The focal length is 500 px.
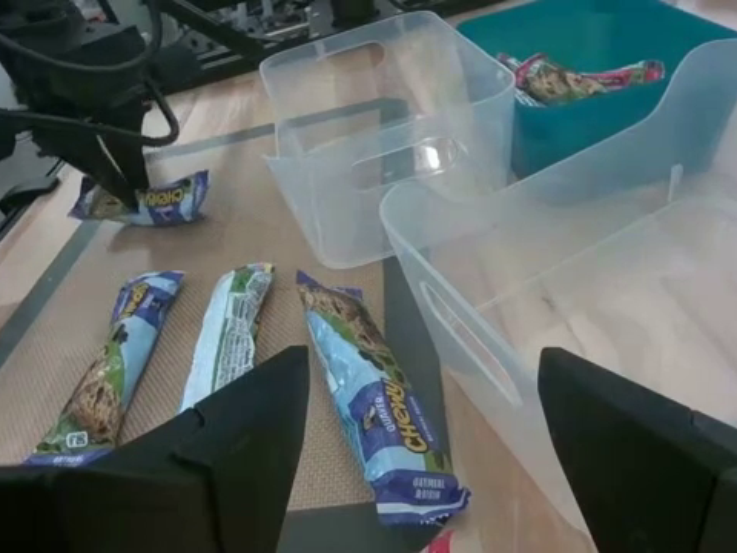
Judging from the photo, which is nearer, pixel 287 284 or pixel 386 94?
pixel 287 284

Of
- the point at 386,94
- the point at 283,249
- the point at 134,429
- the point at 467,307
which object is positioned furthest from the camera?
the point at 386,94

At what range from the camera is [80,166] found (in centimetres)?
35.1

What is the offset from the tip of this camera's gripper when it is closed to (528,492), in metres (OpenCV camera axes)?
(0.046, 0.059, 0.070)

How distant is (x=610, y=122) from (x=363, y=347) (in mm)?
175

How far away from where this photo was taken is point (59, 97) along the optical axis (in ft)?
1.048

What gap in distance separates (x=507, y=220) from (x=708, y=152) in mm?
135

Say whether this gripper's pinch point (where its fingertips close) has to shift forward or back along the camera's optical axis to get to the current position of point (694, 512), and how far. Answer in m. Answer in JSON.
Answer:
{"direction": "back", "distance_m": 0.048}

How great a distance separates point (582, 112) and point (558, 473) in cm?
17.8

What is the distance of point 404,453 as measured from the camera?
174mm

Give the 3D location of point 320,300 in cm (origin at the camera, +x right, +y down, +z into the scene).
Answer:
(-2.3, 1.2, 24.3)

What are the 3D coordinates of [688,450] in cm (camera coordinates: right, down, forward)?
(4.0, 2.2, 6.2)

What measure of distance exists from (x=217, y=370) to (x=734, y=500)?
212 mm

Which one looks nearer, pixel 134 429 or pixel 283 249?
pixel 134 429

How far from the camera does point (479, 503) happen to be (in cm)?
18.1

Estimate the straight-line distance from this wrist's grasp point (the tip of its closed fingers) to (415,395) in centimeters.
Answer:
11.9

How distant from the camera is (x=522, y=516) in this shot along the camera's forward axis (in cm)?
17.3

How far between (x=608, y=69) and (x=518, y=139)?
0.571 feet

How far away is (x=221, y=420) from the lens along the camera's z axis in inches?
2.80

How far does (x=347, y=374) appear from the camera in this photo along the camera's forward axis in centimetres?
20.8

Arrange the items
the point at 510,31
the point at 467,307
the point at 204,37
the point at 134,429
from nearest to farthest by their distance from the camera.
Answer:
the point at 467,307 < the point at 134,429 < the point at 510,31 < the point at 204,37

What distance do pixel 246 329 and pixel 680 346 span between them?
0.201m

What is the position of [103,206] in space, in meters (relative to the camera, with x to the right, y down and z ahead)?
(-0.207, -0.054, 0.392)

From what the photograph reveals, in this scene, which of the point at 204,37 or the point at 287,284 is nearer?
the point at 287,284

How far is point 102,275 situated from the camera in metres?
0.366

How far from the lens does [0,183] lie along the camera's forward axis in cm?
56.5

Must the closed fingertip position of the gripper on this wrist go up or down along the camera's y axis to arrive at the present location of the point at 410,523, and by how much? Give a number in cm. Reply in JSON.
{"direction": "down", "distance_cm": 6.4}
